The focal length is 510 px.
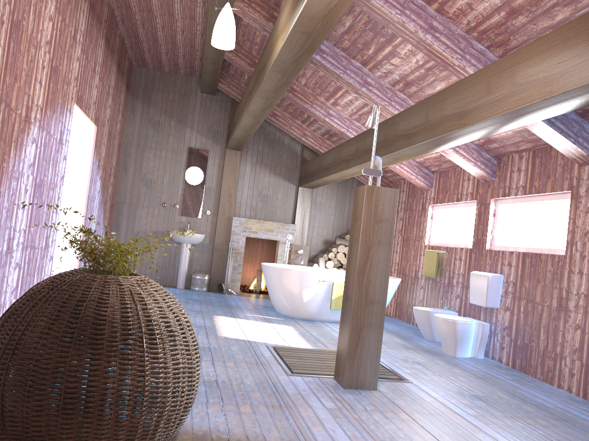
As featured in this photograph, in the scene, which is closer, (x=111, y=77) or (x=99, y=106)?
(x=99, y=106)

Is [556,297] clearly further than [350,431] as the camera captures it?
Yes

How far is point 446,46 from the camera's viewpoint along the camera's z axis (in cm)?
402

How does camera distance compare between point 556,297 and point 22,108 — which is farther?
point 556,297

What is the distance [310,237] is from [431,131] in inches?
203

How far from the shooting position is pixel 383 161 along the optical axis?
18.1 feet

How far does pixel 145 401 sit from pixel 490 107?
2.80m

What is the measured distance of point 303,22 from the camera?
339cm

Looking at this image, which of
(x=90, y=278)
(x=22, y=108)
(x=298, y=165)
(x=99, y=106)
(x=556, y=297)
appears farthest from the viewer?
(x=298, y=165)

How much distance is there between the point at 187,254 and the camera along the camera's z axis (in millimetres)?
8522

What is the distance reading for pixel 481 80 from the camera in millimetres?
3595

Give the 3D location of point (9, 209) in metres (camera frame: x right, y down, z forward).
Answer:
(-2.07, -0.08, 3.71)

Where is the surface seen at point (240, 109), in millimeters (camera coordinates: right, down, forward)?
(-731, -1489, 6861)

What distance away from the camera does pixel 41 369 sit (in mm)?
1967

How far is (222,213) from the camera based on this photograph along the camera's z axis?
28.9ft

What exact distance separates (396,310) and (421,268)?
1.02m

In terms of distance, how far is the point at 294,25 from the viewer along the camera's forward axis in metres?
3.46

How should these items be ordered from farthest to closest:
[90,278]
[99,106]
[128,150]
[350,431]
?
[128,150]
[99,106]
[350,431]
[90,278]

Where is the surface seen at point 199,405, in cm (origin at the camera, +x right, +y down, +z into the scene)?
(-55, 107, 295)

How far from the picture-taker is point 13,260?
3.93 metres

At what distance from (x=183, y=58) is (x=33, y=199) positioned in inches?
174

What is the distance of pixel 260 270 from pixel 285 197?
1411 millimetres

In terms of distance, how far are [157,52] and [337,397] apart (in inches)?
245
